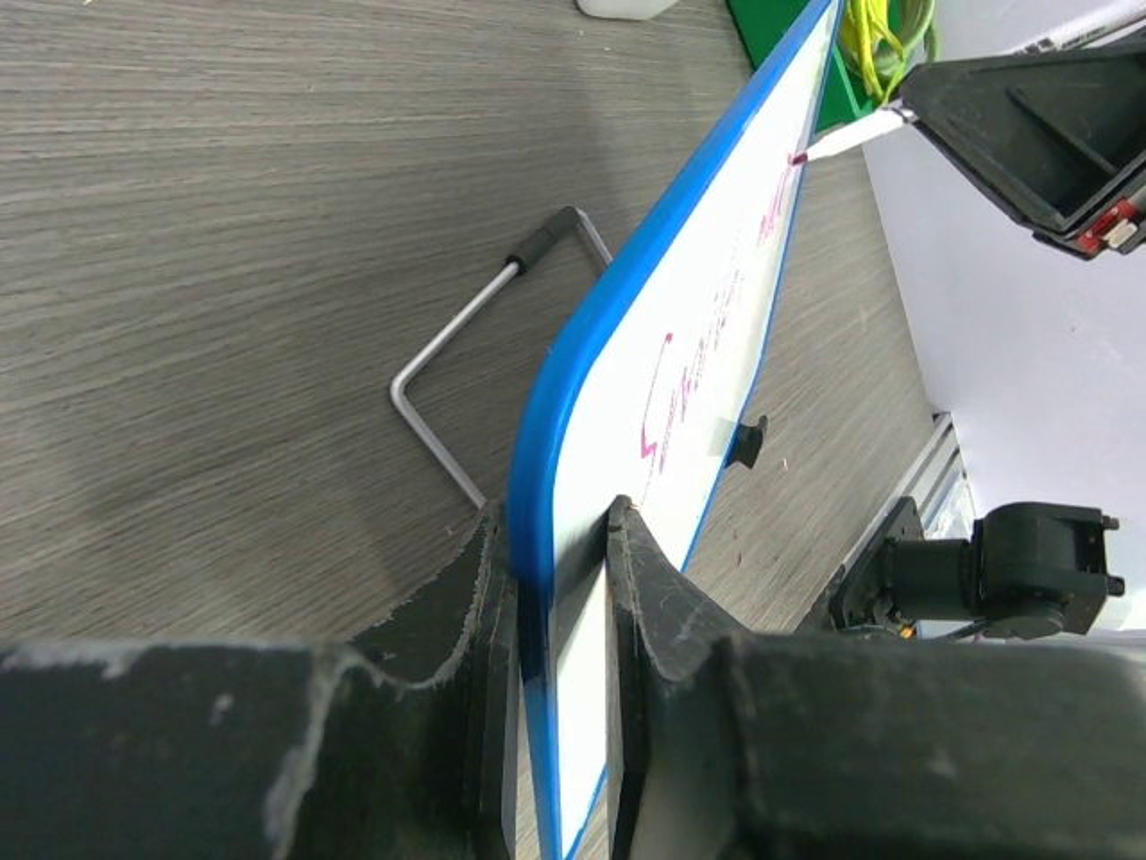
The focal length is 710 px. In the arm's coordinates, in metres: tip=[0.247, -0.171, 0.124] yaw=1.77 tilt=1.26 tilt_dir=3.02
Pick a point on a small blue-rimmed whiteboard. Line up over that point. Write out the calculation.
Small blue-rimmed whiteboard: pixel (641, 389)
Going straight down, the gripper lands at: (313, 553)
Gap right in the image ≈ -0.001 m
Gap up in the image ≈ 0.023 m
Image right, in the arm's axes = (cos(yaw), sin(yaw)) = (cos(1.77), sin(1.77)) = (-0.198, 0.980)
Image up, in the arm's axes = (-sin(yaw), cos(yaw)) = (-0.980, -0.198)
Move = gap right · image right + gap up · image up = -0.001 · (-0.198, 0.980) + 0.023 · (-0.980, -0.198) = (-0.022, -0.006) m
New position = tip + move = (0.247, -0.171) + (-0.022, -0.006) = (0.225, -0.177) m
Distance to move = √((-0.022)² + (-0.006)²) = 0.023 m
Lined up already (within 0.02 m)? 0.023 ≥ 0.02, so no
